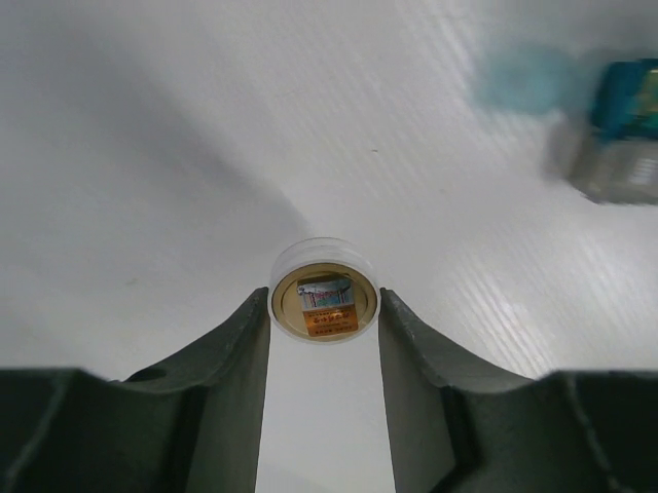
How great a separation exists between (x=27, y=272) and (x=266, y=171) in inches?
4.94

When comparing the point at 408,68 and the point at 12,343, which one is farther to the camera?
the point at 12,343

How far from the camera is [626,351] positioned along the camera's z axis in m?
0.258

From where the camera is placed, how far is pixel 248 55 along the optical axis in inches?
6.12

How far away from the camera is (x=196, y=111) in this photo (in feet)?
0.535

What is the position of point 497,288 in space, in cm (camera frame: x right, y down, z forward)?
(9.1, 2.1, 22.2)

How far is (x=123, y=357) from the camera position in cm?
21.9

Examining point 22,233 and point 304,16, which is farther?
point 22,233

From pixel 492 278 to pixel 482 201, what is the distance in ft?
0.157

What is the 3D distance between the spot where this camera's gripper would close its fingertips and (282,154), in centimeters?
6.7

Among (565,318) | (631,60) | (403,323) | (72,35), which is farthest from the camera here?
(565,318)

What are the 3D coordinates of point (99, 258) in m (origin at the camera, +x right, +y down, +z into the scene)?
(-0.111, 0.004, 0.190)

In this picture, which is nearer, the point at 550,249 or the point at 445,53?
the point at 445,53

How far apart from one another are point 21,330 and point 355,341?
0.199m

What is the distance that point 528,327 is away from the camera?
238 millimetres

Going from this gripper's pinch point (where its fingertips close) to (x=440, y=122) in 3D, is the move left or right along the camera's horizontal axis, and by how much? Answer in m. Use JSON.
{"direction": "right", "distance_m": 0.049}

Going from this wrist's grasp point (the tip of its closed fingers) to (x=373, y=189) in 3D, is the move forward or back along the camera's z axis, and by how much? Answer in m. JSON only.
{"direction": "forward", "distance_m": 0.037}

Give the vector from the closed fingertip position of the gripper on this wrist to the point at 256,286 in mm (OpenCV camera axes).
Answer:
(-37, 1, 56)

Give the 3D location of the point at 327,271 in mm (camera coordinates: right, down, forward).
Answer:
(-2, 7, 137)

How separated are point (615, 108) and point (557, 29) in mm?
40

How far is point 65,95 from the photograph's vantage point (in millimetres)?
155

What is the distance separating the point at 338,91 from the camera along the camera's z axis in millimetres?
165

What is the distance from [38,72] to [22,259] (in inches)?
3.41

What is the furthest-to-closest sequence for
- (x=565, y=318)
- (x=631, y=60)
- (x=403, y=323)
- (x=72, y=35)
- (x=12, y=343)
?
(x=565, y=318)
(x=12, y=343)
(x=631, y=60)
(x=72, y=35)
(x=403, y=323)

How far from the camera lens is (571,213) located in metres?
0.203

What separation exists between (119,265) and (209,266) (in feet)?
0.138

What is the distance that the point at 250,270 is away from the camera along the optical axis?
0.659 ft
